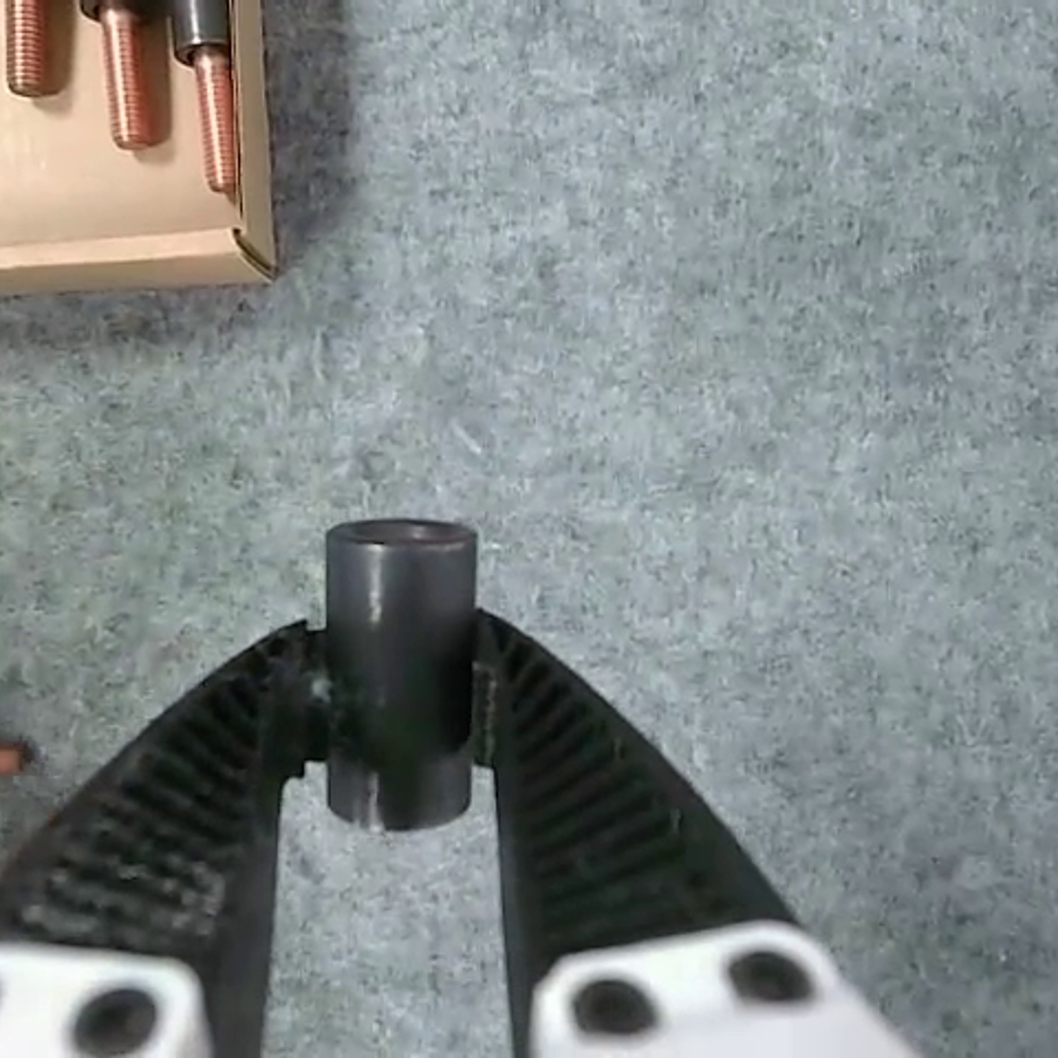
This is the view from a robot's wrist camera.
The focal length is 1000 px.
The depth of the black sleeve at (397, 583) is 122 mm.
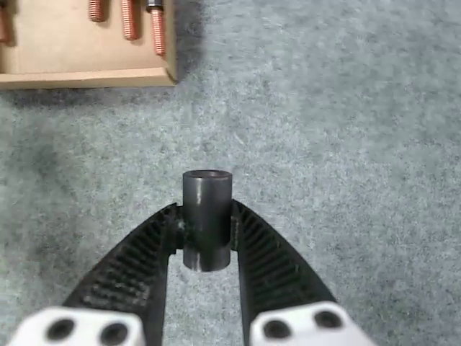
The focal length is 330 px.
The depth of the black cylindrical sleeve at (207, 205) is 123 mm.
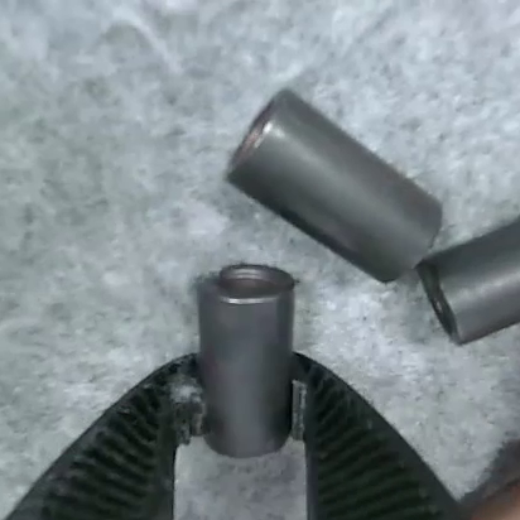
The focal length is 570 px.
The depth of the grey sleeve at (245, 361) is 113 mm.
